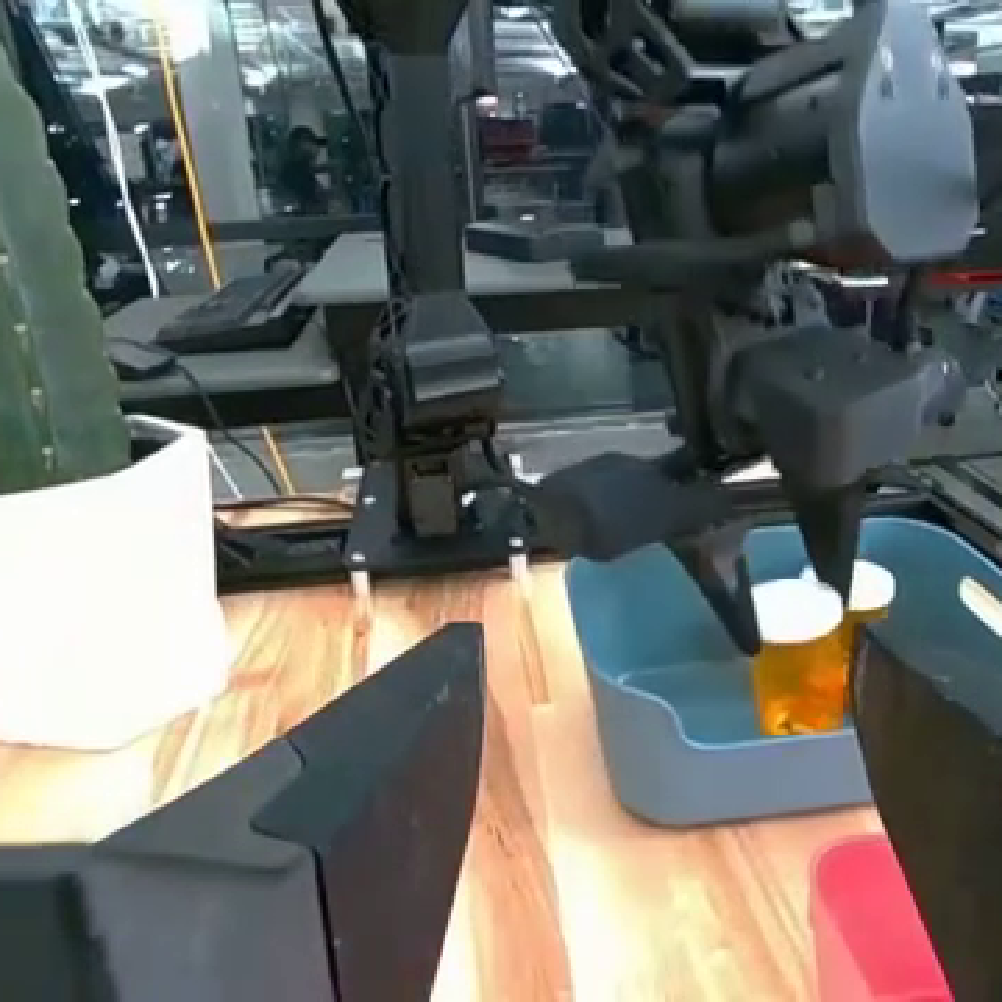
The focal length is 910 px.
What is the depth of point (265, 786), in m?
0.066
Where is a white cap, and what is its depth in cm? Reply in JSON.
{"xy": [794, 602], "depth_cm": 42.2}
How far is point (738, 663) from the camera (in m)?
0.502
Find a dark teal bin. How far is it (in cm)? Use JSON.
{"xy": [702, 769], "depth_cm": 36.7}
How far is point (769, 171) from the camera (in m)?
0.300
